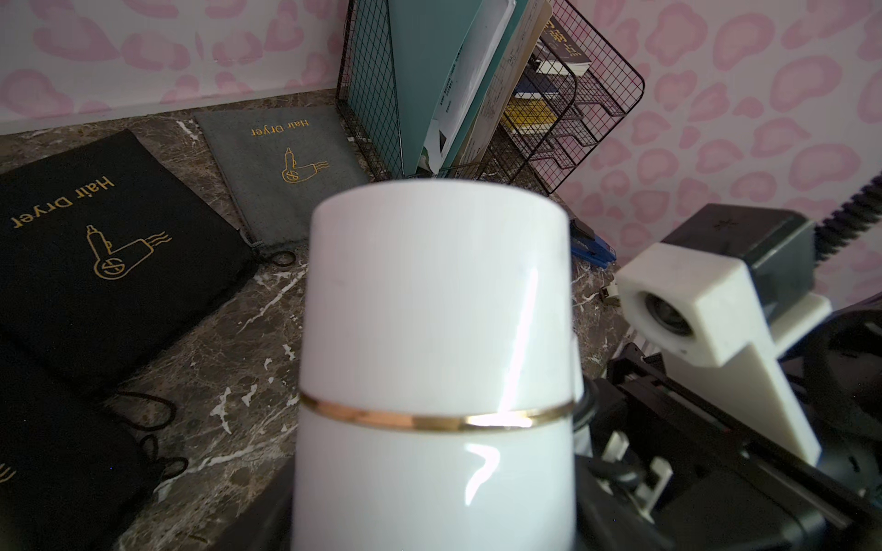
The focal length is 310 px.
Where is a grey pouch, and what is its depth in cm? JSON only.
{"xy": [282, 153], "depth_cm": 47.5}
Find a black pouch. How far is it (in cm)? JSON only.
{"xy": [95, 239], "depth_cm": 33.1}
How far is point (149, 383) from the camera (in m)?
0.30
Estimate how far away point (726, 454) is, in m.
0.11
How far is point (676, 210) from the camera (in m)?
0.67
